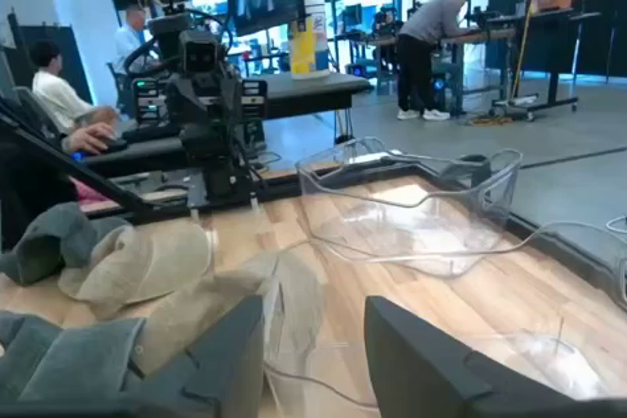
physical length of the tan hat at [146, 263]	19.3 centimeters
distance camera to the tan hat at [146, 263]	53.0 centimeters
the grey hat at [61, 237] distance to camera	53.2 centimeters
